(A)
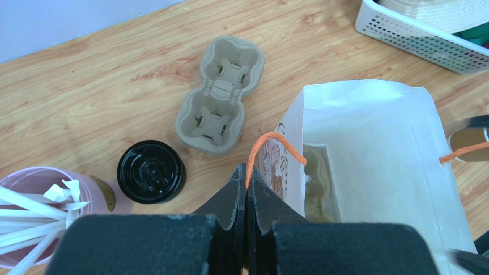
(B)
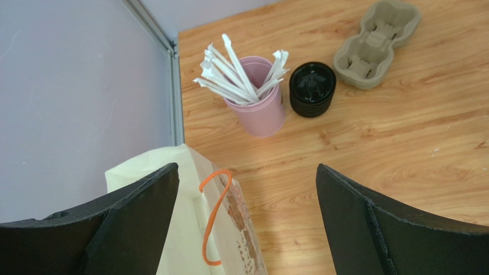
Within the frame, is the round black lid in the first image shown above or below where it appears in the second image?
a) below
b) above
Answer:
a
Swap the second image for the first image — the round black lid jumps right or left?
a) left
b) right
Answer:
a
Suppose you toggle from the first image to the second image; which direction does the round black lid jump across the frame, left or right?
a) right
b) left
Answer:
a
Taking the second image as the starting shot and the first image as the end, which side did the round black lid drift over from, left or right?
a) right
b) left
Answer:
a
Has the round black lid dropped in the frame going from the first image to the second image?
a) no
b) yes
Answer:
a
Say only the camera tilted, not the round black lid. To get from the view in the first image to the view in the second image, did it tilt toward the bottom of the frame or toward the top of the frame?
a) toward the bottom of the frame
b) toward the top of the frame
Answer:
a
